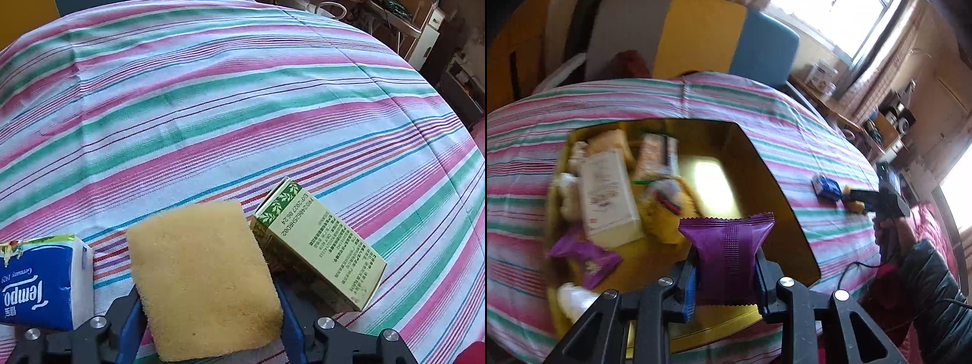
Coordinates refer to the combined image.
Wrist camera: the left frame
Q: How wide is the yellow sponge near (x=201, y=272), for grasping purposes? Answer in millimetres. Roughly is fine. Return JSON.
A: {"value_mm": 55}
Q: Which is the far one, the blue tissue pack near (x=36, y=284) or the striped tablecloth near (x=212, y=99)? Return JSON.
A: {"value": "striped tablecloth"}
